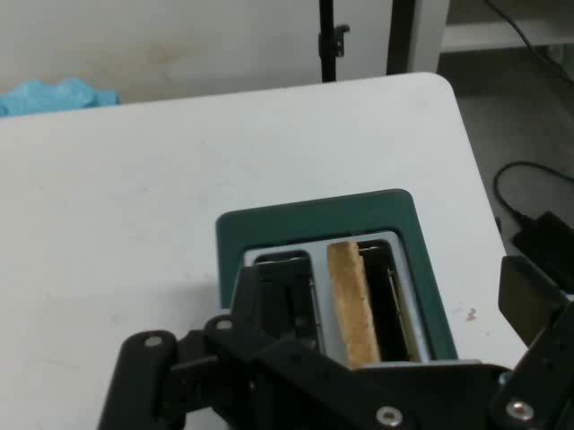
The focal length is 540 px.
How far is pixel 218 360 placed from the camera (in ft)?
0.425

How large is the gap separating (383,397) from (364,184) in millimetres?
456

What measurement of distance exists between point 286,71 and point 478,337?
2.980ft

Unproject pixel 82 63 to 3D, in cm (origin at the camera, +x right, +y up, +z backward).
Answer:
(-42.1, 31.2, -112.7)

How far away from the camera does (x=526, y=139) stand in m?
1.264

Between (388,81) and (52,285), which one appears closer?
(52,285)

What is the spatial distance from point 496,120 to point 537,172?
17.0 centimetres

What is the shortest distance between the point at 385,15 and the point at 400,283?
0.950m

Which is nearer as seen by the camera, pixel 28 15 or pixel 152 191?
pixel 152 191

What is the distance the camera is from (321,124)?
1.944 ft

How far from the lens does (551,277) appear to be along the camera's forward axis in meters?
1.051

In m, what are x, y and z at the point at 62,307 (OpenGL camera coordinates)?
(-0.204, -0.085, -0.495)

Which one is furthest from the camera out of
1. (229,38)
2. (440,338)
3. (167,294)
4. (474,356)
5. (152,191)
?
(229,38)

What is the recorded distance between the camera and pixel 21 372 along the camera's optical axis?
0.466 meters

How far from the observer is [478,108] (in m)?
1.329

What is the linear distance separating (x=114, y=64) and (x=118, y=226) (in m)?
0.712

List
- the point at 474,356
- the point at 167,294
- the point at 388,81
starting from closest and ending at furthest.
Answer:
1. the point at 474,356
2. the point at 167,294
3. the point at 388,81

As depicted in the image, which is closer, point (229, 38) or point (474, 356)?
point (474, 356)

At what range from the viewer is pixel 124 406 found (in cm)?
10.4

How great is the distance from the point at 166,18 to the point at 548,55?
95.4 centimetres

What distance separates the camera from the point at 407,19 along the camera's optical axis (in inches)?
51.32

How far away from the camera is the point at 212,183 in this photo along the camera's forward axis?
1.833 feet

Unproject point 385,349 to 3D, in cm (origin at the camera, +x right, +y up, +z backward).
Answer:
(5.7, -7.9, -31.7)
